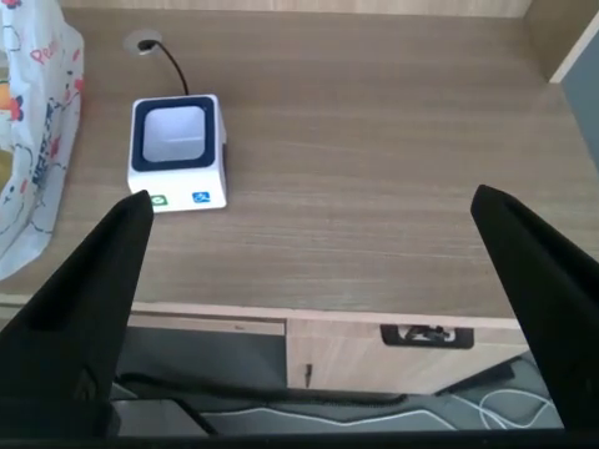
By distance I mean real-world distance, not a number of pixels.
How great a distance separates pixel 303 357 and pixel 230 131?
1.198 ft

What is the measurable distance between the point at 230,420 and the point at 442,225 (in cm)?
75.7

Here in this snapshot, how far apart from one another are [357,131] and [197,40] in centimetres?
28.2

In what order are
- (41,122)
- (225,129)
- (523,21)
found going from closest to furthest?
1. (41,122)
2. (225,129)
3. (523,21)

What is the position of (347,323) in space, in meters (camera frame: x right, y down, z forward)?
(0.057, 0.118, 0.492)

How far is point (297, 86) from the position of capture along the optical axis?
0.56 metres

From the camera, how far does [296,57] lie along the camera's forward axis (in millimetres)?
593

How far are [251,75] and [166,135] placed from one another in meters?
0.20

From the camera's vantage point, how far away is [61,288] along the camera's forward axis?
8.0cm

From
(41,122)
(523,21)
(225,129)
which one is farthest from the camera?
(523,21)

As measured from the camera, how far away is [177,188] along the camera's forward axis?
424 millimetres

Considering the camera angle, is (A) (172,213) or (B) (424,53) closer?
(A) (172,213)

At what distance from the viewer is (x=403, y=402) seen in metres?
1.00

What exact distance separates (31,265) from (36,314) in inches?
15.98

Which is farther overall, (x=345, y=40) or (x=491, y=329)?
(x=345, y=40)

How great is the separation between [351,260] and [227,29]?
414 mm

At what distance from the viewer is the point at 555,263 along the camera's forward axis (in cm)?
9.3

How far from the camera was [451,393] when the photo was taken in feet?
3.33

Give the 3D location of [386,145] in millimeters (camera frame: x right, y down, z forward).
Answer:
(109, -100, 523)

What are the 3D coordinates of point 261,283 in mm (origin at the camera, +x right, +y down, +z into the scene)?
(-39, 60, 416)

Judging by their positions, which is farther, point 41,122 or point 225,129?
point 225,129

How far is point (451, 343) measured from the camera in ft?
1.60

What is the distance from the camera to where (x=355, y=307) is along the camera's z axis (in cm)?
41.3
